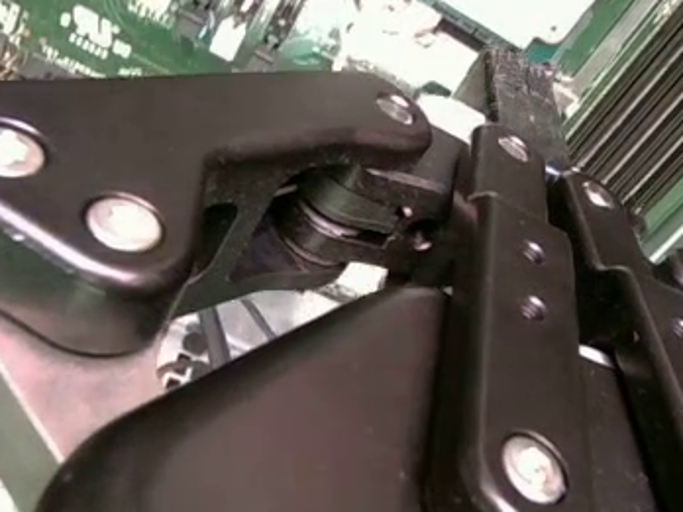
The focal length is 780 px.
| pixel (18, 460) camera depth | 74 millimeters |
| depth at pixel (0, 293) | 75 millimeters |
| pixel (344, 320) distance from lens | 84 millimeters |
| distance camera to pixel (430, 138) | 120 millimeters |
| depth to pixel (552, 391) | 77 millimeters |
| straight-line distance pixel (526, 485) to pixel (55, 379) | 43 millimeters |
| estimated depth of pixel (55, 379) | 74 millimeters |
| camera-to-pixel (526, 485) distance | 65 millimeters |
